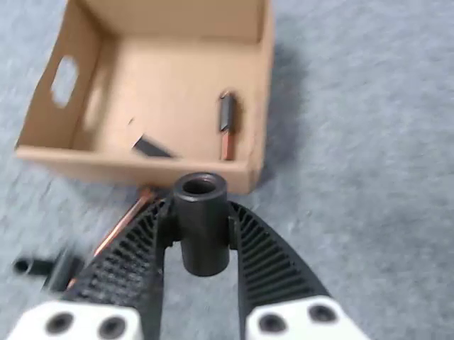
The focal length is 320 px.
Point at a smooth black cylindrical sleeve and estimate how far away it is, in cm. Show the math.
Pixel: (200, 234)
Opposite edges: (195, 172), (208, 275)
Span in the image = sqrt((208 - 195)^2 + (275 - 172)^2) = 104 px
True span: about 4.3 cm
Depth = focal length * true span / span in the image = 320 * 4.3 / 104 = 13.2 cm
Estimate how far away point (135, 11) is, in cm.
31.8
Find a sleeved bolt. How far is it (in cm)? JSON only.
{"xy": [227, 125], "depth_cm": 29.0}
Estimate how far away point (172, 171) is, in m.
0.240
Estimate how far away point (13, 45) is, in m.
0.380
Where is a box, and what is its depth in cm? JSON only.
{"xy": [128, 166], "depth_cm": 24.1}
